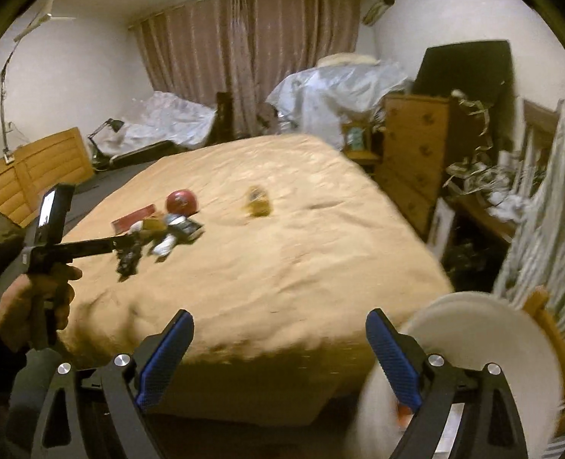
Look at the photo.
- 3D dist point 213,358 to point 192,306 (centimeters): 8.2
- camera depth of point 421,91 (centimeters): 125.0
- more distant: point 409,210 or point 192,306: point 409,210
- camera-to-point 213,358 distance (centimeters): 26.5
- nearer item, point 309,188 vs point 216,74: point 309,188
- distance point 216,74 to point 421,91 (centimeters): 215.0
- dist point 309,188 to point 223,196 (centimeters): 24.2
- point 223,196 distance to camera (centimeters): 64.1
